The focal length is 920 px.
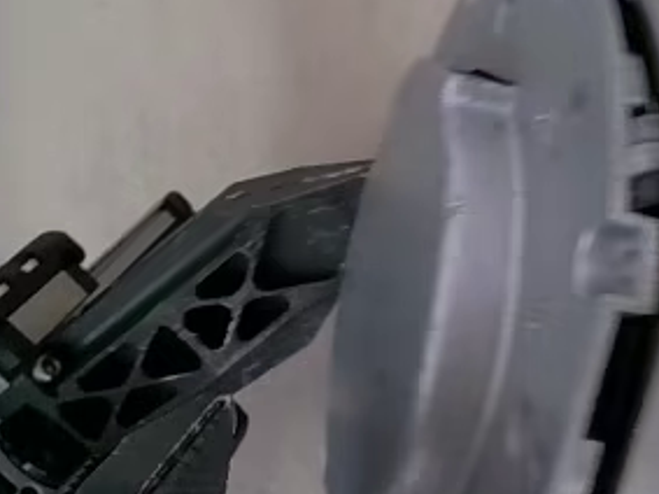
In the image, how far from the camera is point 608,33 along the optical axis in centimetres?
7.7

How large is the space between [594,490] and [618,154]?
27 mm

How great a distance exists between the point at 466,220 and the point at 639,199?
0.77 inches

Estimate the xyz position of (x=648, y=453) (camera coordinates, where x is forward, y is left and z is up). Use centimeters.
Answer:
(7.0, -2.5, -1.6)

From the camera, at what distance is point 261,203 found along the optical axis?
14.4 cm

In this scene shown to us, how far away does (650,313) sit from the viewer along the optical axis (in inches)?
2.72

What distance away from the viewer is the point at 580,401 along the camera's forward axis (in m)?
0.070

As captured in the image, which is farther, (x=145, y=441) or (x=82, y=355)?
(x=82, y=355)

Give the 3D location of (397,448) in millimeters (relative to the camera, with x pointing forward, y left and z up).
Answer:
(95, -7, -21)

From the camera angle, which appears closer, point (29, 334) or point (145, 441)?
point (145, 441)

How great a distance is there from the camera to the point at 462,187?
88 mm

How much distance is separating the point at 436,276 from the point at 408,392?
0.013 m

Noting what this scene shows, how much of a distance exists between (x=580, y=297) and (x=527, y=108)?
0.085 ft

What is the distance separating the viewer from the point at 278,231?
0.473 feet

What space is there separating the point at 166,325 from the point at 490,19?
7.2 cm

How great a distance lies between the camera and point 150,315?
148 millimetres

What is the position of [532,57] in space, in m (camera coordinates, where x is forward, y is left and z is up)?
(0.093, -0.021, 0.019)

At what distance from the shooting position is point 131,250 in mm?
174

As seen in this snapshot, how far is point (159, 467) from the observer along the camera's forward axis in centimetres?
8.2
